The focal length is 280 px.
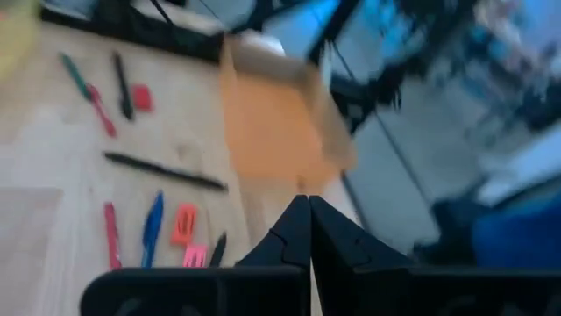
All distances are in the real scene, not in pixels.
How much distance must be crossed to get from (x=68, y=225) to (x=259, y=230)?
192 millimetres

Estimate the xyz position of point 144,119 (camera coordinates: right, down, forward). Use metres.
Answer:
(-0.183, -0.054, 0.372)

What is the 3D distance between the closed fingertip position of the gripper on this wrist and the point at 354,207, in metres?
0.38

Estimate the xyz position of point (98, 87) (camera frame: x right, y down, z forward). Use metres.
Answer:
(-0.243, -0.097, 0.371)

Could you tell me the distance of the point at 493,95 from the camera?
265.0cm

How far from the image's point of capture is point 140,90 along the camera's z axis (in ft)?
1.29

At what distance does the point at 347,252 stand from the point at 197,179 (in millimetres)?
308

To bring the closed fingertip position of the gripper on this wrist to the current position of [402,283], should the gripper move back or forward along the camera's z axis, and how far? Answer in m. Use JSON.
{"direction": "back", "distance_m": 0.070}

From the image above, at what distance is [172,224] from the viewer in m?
0.30

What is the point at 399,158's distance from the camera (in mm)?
2282

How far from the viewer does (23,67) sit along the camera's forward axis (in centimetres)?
33.8

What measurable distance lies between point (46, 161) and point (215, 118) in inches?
8.40

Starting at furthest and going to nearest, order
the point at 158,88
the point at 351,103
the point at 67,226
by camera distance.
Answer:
the point at 351,103, the point at 158,88, the point at 67,226

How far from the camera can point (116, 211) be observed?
285 millimetres

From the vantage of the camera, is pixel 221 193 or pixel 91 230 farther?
pixel 221 193

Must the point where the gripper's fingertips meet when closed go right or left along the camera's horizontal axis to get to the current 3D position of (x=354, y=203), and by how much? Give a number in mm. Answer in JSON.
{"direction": "right", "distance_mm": 109}

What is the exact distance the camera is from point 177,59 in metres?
0.48

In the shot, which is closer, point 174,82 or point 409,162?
point 174,82

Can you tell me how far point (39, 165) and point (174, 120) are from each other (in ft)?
0.53

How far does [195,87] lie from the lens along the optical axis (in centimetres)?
46.0

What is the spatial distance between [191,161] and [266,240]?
316mm

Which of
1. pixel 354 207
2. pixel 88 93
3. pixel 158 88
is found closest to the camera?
pixel 88 93

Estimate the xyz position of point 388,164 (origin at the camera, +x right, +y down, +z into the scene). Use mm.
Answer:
(806, 29, 2152)

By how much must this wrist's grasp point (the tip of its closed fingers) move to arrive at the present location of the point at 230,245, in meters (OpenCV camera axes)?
(-0.069, 0.076, 0.208)

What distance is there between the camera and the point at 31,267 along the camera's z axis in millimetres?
228

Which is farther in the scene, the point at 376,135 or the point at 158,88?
the point at 376,135

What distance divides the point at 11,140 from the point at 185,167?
0.17m
